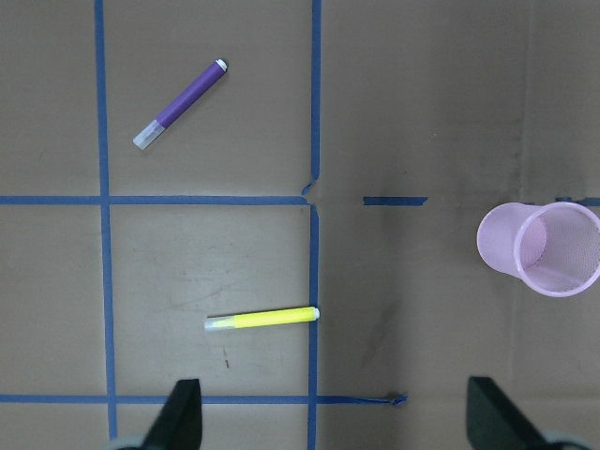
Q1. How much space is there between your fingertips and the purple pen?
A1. about 40.0cm

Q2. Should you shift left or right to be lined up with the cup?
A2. right

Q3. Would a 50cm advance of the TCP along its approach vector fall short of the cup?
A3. no

